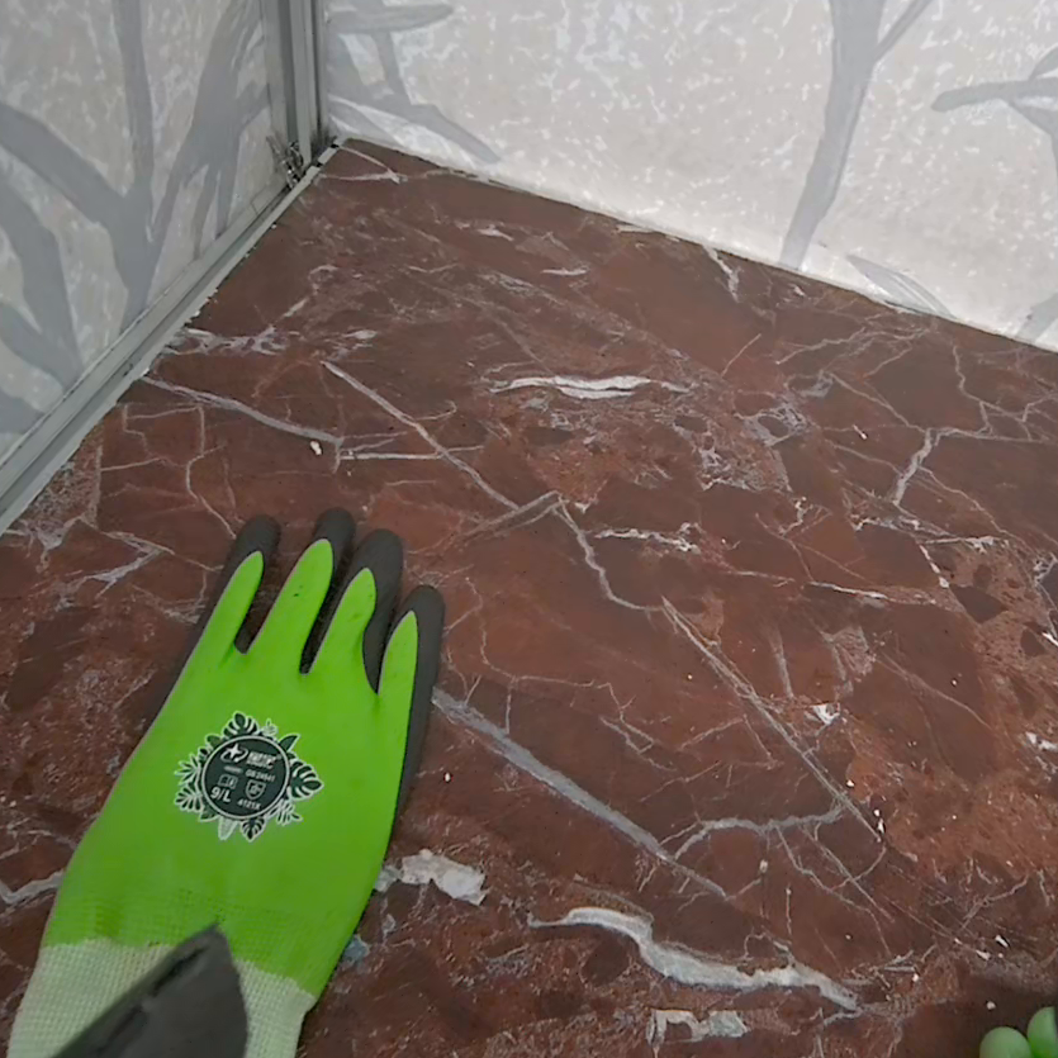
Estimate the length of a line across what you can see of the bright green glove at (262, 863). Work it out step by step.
True size ≈ 9.2 cm
Opposite edges: (104, 807), (367, 900)
Size in pixels = √((367 - 104)² + (900 - 807)²) = 279 px
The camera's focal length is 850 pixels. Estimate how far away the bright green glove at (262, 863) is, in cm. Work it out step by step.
Depth = focal length · true size / size in pixels = 850 · 9.2 / 279 = 28.0 cm
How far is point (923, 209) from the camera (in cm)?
64.9
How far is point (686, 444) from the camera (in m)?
0.50
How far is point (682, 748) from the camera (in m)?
0.37
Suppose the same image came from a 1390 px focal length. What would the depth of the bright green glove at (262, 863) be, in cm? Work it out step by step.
Depth = focal length · true size / size in pixels = 1390 · 9.2 / 279 = 45.8 cm
